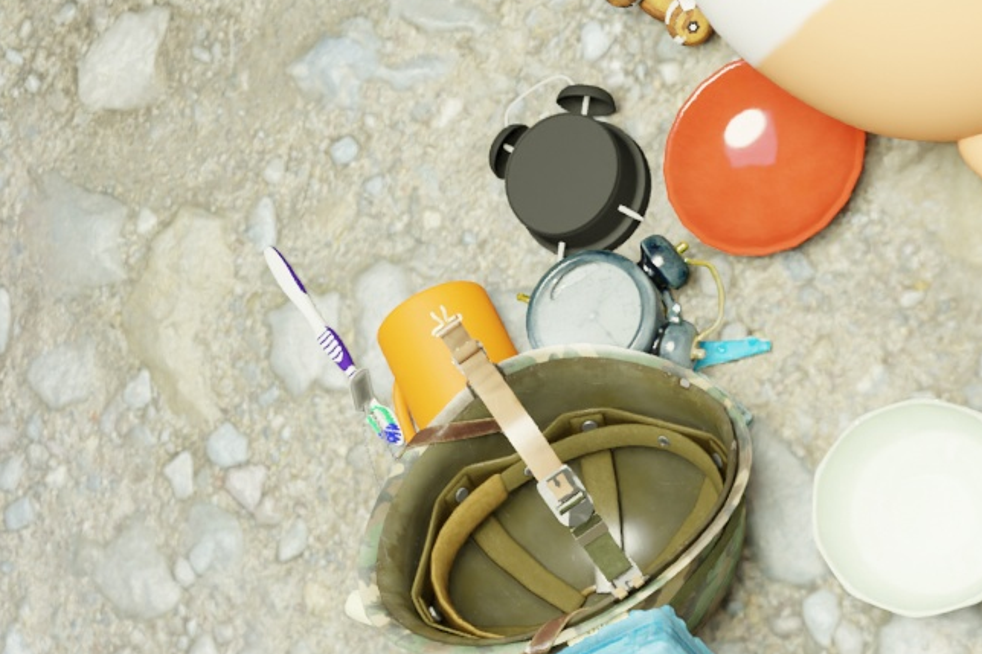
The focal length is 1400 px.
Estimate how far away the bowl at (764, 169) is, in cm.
83.4
